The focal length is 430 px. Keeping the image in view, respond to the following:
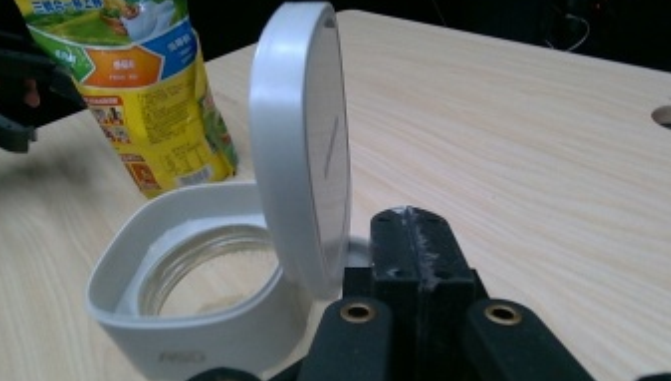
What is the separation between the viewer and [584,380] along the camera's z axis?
0.05m

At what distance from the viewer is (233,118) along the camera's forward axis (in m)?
0.48

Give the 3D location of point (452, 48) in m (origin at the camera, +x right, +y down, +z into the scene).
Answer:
(0.149, -0.178, 0.546)

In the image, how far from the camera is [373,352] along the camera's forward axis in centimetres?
6.0

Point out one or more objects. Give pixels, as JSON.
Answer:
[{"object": "lid", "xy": [301, 140]}]

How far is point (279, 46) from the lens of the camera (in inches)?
3.89

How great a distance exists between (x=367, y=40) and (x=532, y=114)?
29.5 centimetres

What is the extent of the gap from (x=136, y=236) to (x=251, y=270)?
4.70 inches

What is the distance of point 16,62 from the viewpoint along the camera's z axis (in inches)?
16.12

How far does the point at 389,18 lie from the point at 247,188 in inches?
22.20

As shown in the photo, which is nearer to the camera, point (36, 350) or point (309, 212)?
point (309, 212)

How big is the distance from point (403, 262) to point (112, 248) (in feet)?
0.44

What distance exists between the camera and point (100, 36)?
31.1 centimetres

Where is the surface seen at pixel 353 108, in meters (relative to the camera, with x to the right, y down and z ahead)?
(0.020, -0.086, 0.461)

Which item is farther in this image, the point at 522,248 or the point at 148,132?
the point at 148,132

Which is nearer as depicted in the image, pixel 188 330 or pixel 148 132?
pixel 188 330

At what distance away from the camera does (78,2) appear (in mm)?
304

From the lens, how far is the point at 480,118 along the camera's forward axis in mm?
404
